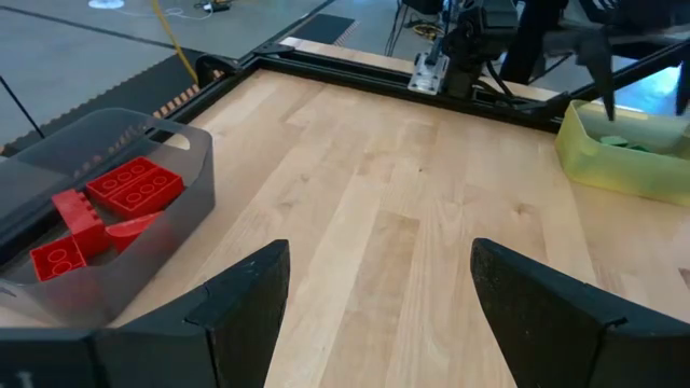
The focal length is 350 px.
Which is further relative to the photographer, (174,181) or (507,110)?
(507,110)

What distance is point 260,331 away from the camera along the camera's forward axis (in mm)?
80

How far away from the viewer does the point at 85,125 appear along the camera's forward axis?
0.339 metres

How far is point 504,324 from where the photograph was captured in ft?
0.285

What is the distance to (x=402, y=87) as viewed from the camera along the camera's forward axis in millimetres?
601

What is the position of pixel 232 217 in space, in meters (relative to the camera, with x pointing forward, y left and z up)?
(0.375, 0.124, -0.021)

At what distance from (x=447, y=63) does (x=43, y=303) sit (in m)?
0.582

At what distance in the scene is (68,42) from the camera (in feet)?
8.950

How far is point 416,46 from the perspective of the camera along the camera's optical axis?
3150mm

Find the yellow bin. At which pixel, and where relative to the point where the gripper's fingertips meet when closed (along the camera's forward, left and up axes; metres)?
(626, 157), offset (0.324, -0.341, 0.069)

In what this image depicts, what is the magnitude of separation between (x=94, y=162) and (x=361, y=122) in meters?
0.347

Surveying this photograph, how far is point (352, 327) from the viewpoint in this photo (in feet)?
0.969

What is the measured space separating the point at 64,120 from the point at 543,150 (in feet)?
7.945

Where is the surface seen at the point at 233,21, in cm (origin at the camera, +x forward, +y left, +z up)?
(336.0, 110.9, 170.8)

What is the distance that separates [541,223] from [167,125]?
0.430m

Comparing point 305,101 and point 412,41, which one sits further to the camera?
point 412,41

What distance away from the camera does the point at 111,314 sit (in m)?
0.272
